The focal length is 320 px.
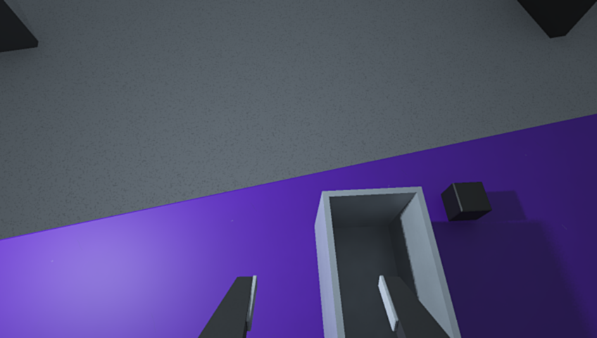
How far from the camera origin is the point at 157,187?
1.085 metres

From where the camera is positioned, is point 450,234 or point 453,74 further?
point 453,74

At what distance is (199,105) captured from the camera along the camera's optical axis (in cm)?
125.2

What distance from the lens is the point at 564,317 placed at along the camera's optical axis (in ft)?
0.914

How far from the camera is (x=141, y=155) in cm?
114.1

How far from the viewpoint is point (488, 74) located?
53.78 inches

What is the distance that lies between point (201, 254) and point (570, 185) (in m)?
0.384

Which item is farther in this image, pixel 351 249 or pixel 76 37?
pixel 76 37

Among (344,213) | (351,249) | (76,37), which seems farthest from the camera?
(76,37)

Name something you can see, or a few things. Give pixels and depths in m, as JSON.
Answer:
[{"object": "bin", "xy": [373, 251], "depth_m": 0.298}, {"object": "block", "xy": [465, 201], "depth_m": 0.296}]

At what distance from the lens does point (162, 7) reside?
1517 millimetres

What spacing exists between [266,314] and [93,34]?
1.612 meters

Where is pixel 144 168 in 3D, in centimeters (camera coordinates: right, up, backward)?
(-53.5, 0.1, -111.7)

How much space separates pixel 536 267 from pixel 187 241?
12.85 inches

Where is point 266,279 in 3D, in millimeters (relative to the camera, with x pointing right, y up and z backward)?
(-29, -99, -287)

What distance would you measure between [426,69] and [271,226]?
4.261 ft

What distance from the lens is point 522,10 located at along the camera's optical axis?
1574 mm

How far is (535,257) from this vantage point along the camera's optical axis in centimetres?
30.3
